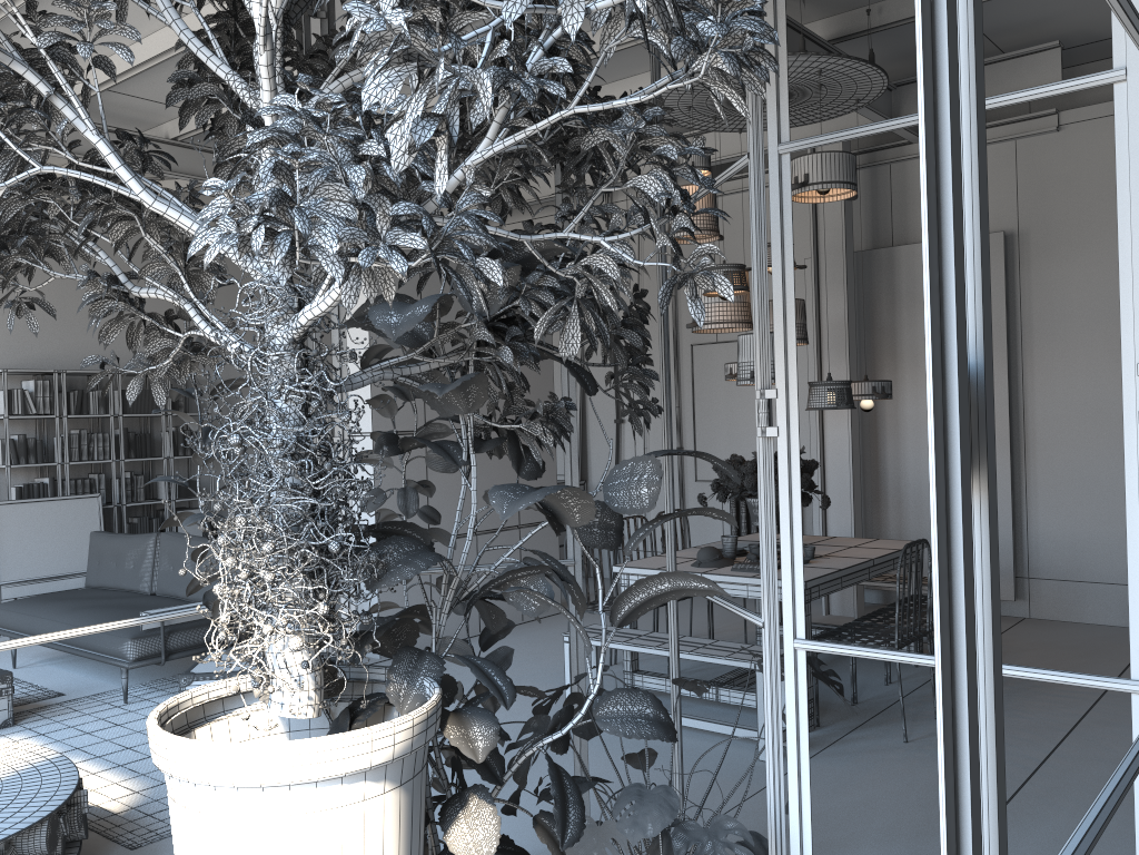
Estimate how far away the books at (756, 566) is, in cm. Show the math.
Edges: (733, 564), (780, 568)
Real size ≈ 26.6 cm
Size in the image = √((780 − 733)² + (568 − 564)²) = 47 px
Focal length ≈ 990 px
Distance from the camera = focal length × real size ÷ size in the image = 990 × 26.6 ÷ 47 = 560.3 cm
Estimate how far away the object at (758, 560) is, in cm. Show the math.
Edges: (742, 558), (780, 563)
Real size ≈ 22.3 cm
Size in the image = √((780 − 742)² + (563 − 558)²) = 38 px
Distance from the camera = focal length × real size ÷ size in the image = 990 × 22.3 ÷ 38 = 581.0 cm
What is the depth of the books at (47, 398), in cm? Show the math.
Edges: (47, 378), (47, 415)
Real size ≈ 32.8 cm
Size in the image = 415 − 378 = 37 px
Distance from the camera = focal length × real size ÷ size in the image = 990 × 32.8 ÷ 37 = 877.6 cm
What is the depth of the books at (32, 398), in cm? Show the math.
Edges: (32, 379), (41, 414)
Real size ≈ 32.5 cm
Size in the image = √((41 − 32)² + (414 − 379)²) = 36 px
Distance from the camera = focal length × real size ÷ size in the image = 990 × 32.5 ÷ 36 = 893.8 cm
